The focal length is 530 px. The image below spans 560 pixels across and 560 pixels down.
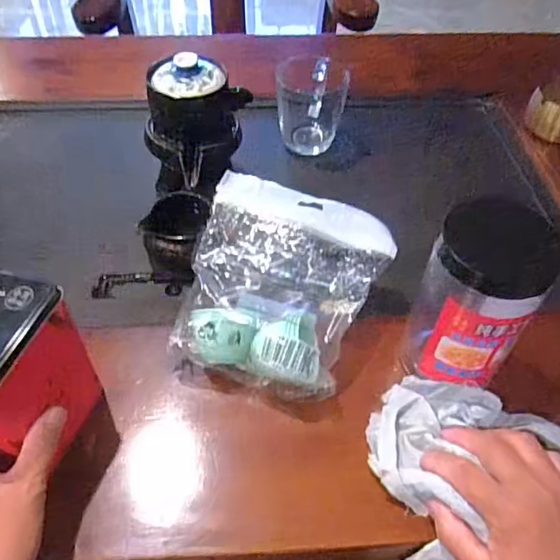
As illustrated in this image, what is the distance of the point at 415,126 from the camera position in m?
0.739

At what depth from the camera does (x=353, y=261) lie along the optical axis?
474mm

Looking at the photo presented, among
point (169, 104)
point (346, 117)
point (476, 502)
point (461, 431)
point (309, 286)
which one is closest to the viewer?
point (476, 502)

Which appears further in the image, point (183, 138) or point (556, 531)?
point (183, 138)

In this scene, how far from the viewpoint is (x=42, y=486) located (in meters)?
0.335

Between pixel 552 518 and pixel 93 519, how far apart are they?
12.20 inches

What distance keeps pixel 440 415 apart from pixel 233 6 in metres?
1.413

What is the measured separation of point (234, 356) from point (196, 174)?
0.738ft

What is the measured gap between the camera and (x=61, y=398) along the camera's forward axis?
379mm

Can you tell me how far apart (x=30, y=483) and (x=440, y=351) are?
0.299 meters

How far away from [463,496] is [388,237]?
0.749 ft

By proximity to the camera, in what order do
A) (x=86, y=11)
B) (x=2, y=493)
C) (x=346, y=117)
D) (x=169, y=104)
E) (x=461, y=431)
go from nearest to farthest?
(x=2, y=493)
(x=461, y=431)
(x=169, y=104)
(x=346, y=117)
(x=86, y=11)

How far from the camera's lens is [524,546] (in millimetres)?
331

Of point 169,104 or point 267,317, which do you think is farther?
point 169,104

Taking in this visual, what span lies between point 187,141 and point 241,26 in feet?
3.663

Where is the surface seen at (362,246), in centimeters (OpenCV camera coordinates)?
(7.5, -3.1, 48.1)

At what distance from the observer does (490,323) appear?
37.1 cm

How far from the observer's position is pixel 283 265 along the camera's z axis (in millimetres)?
483

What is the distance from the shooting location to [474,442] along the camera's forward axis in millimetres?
391

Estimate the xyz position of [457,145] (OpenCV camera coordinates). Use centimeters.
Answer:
(23.7, -18.0, 70.7)

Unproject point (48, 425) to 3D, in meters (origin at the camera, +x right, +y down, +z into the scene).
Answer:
(-0.154, 0.097, 0.352)

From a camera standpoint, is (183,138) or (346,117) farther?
(346,117)

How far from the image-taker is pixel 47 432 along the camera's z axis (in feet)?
1.151
